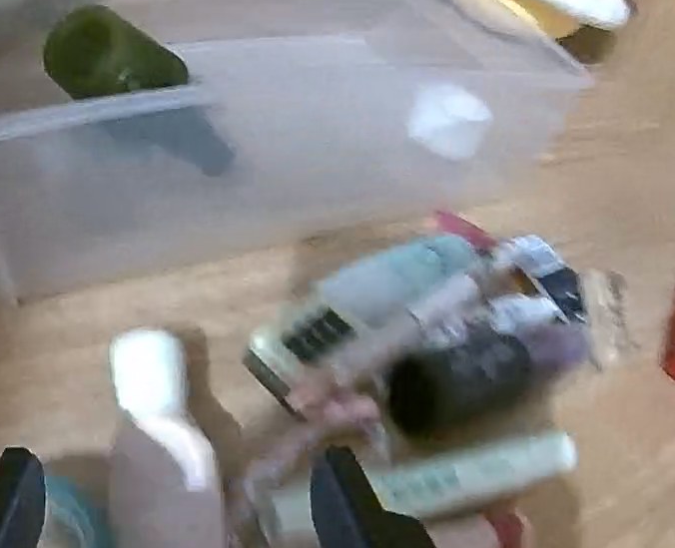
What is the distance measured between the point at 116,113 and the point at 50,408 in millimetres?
88

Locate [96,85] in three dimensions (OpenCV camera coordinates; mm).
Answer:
(-86, -71, 208)

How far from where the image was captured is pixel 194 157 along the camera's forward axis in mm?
171

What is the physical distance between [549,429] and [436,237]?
0.089 meters

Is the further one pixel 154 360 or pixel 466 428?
pixel 466 428

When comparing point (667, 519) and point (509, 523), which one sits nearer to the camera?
point (509, 523)

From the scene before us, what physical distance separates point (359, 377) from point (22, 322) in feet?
0.353

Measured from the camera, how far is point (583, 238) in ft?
0.982

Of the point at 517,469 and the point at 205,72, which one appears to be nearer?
the point at 517,469

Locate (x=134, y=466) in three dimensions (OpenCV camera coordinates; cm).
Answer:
(-4.9, 4.8, 14.1)

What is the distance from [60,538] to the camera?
0.450 feet

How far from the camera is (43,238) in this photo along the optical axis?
0.163 meters

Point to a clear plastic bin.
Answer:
(180,160)

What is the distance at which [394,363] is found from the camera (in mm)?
186

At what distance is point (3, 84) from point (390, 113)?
17.3 cm

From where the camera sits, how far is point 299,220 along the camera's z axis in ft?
0.743

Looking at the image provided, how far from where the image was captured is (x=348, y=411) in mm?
176

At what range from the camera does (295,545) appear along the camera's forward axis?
0.142 metres
